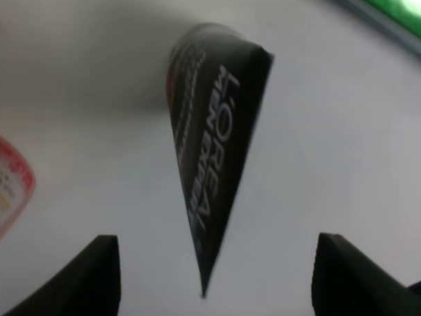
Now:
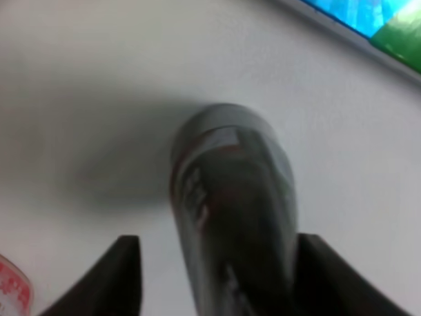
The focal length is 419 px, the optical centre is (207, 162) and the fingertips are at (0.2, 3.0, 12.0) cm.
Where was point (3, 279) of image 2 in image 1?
[11, 161]
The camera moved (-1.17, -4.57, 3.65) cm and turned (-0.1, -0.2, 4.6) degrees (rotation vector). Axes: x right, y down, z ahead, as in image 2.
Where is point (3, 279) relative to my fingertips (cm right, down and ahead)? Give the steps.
In image 1: (11, 161)
Lens distortion: small
With the camera's turn undone = (11, 161) rotated by (0.1, 0.2, -4.6) degrees = (13, 176)
Parallax in y = 176 - 279 = -103 px
Pixels from centre = 176 - 162 = 14 px
Depth = (focal length * move down - pixels from centre * move ahead) / parallax = (419 * (-4.57) - 14 * 3.65) / (-103) = (-1914.83 - 51.1) / (-103) = -1965.93 / (-103) = 19.1 cm
Right of the camera: about -9.1 cm
Down from the camera: about 5.2 cm
From the fingertips = (right, down, depth) - fingertips = (-9.1, 5.2, 19.1) - (0.2, 3.0, 12.0) = (-9.3, 2.2, 7.1) cm
Would closing now pinch that exact spot? no
